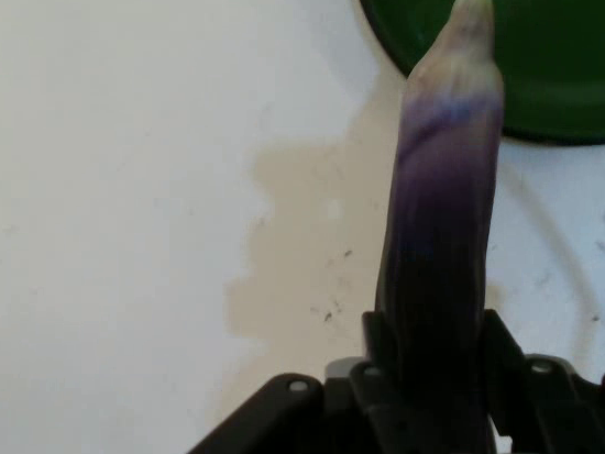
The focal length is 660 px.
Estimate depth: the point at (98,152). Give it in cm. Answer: 40.4 cm.
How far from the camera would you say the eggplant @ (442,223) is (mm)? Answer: 161 mm.
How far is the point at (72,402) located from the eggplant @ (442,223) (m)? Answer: 0.319 m.
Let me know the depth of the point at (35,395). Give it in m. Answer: 0.412 m.
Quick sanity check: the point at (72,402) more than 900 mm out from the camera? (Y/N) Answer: N.
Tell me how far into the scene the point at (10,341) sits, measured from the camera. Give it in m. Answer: 0.418 m.
